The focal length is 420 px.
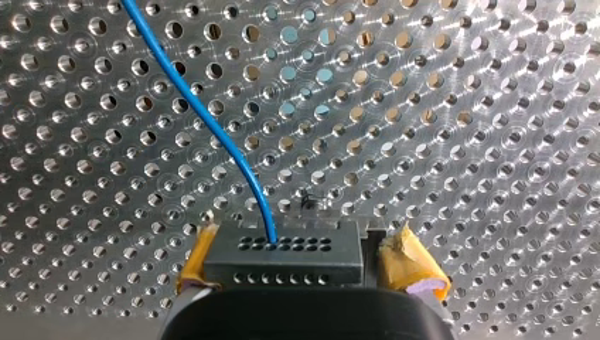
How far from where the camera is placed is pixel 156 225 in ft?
0.90

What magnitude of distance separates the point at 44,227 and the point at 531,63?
0.31m

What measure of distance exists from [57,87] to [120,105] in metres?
0.04

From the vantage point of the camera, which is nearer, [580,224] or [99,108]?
[99,108]

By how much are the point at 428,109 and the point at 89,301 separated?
259mm

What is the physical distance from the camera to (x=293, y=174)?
258mm

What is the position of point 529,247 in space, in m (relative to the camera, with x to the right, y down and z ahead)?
(0.148, 0.042, 0.278)

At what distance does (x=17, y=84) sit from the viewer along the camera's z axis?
0.24m

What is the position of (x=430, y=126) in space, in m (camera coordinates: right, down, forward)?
(0.074, -0.032, 0.244)

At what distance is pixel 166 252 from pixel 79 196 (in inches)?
2.51

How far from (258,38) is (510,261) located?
0.21 m

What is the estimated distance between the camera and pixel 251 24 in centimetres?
22.4

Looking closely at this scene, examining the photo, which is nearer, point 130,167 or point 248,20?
point 248,20

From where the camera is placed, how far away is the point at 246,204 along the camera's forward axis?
0.876ft

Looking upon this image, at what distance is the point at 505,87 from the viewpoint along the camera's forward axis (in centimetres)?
23.5

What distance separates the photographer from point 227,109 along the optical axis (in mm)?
242

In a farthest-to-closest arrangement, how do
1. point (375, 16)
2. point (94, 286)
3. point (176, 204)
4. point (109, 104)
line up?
point (94, 286)
point (176, 204)
point (109, 104)
point (375, 16)

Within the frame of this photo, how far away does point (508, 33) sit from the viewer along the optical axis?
223 millimetres

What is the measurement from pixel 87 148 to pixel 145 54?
0.07 m

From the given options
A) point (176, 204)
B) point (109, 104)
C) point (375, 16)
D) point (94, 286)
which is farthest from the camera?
point (94, 286)

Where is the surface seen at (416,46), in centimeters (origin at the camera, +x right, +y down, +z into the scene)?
(6.1, -7.2, 22.6)

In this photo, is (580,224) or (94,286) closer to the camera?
(580,224)

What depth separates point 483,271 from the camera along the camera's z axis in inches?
11.19
